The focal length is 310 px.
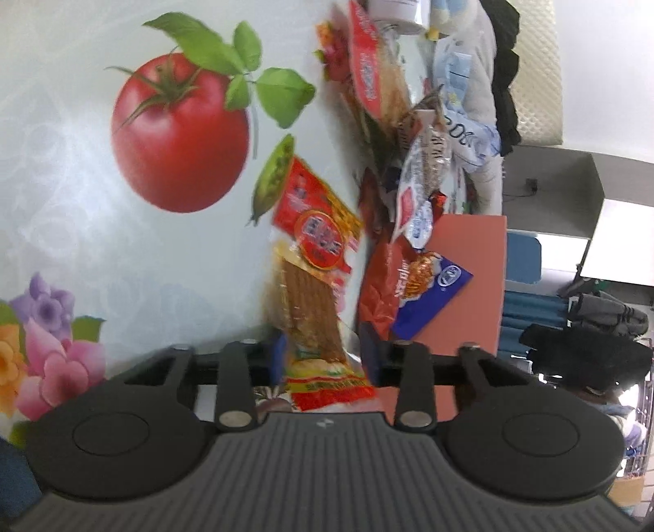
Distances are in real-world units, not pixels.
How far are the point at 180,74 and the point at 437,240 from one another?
1.183 feet

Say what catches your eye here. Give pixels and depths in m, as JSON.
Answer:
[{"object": "red-and-yellow snack packet", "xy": [316, 303], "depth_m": 0.170}]

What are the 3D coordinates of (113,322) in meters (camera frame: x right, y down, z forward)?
(-0.076, 0.023, 0.088)

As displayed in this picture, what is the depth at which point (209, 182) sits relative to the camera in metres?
0.122

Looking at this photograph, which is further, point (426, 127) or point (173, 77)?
point (426, 127)

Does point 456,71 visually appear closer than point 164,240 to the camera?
No

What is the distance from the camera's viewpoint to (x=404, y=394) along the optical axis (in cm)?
6.8

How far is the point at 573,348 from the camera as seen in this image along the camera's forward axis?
1.092 metres

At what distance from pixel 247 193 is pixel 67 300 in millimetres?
94

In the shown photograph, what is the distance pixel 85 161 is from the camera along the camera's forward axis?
73mm

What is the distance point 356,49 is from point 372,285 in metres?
0.186

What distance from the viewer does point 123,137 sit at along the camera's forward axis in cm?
8.4

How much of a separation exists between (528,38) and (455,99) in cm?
149.0

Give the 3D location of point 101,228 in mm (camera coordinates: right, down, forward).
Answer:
(-76, -10, 82)

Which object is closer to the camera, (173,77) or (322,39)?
(173,77)

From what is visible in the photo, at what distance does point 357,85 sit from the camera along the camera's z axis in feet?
0.582

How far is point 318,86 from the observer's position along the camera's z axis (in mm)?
180
